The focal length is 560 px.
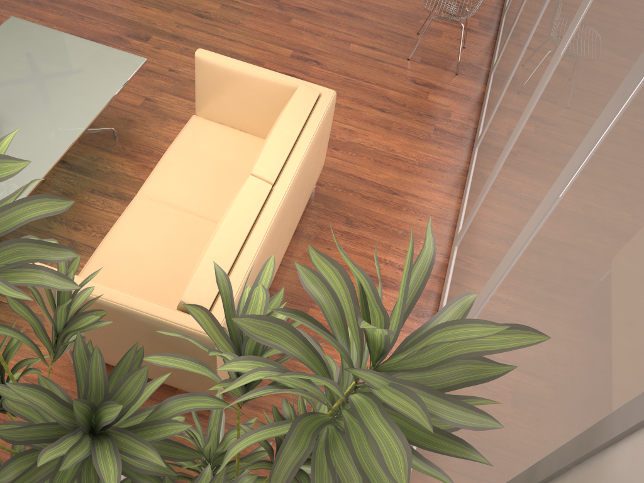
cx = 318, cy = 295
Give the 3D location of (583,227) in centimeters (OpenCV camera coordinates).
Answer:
(72, -18, 152)

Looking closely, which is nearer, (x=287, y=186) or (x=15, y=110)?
(x=287, y=186)

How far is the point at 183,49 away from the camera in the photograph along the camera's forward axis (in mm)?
4536

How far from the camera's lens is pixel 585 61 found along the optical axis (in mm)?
2031

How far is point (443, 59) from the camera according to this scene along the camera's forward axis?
4.97 metres

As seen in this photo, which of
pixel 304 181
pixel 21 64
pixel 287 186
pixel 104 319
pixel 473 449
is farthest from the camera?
pixel 21 64

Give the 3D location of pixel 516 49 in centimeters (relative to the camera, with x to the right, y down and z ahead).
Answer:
(137, -171, 385)

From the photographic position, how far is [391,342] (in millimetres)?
1116

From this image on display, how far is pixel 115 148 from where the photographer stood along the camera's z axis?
3.82 meters

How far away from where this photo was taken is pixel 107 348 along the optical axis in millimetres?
2599

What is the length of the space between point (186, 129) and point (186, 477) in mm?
2147

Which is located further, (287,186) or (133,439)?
(287,186)

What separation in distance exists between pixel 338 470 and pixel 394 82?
4.11 meters

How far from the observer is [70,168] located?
12.0 feet

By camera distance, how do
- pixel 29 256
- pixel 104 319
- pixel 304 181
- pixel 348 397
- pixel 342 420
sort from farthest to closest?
pixel 304 181 → pixel 104 319 → pixel 29 256 → pixel 342 420 → pixel 348 397

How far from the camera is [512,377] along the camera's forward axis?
1682 millimetres

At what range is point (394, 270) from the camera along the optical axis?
3553 millimetres

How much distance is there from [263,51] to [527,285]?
367 centimetres

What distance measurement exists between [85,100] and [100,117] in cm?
79

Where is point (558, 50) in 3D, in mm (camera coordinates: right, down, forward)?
(1082, -1099, 2493)

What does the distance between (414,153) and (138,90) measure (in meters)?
2.14

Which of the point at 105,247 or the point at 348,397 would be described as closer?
the point at 348,397

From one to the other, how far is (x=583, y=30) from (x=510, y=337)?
1756 mm
